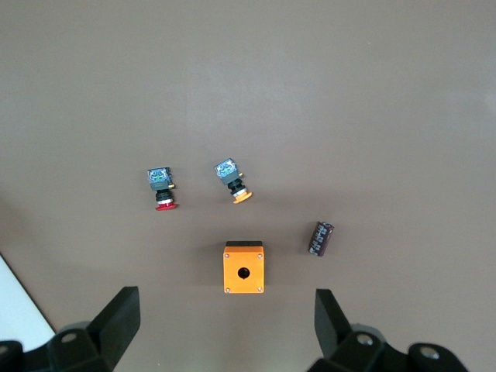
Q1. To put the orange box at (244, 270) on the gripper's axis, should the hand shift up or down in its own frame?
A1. down

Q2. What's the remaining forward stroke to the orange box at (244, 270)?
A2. 15 inches

